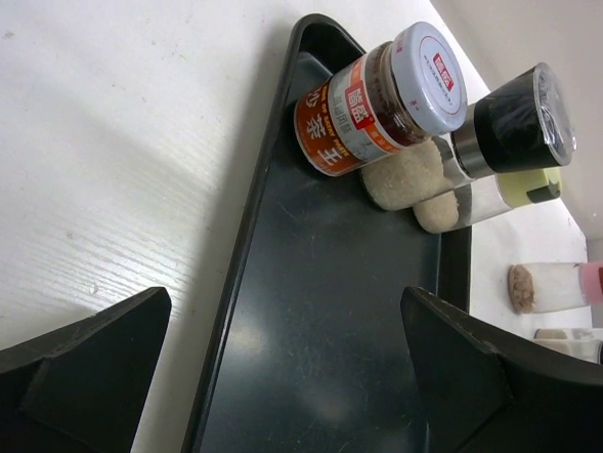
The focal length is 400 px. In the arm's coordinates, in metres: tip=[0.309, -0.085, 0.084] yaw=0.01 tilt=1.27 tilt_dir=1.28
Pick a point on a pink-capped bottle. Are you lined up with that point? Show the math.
Pink-capped bottle: at (542, 287)
Going straight down, the gripper lands at: (188, 312)
Offset right in the picture: about 0.425 m
Offset up in the picture: about 0.056 m
Picture right, in the arm's axes = (cos(yaw), sin(yaw)) = (cos(0.01), sin(0.01)) = (1.000, 0.010)
Picture up, in the arm's axes = (-sin(yaw), cos(yaw)) = (-0.010, 1.000)
Move = offset right * picture right + offset up * picture up = 0.425 * (1.000, 0.010) + 0.056 * (-0.010, 1.000) = (0.424, 0.060) m
Target = tip + move = (0.309, -0.085) + (0.424, 0.060) = (0.733, -0.025) m
Length of the move = sqrt(0.424^2 + 0.060^2) = 0.428 m
Lined up (within 0.02 m)? 0.428 >= 0.02, so no
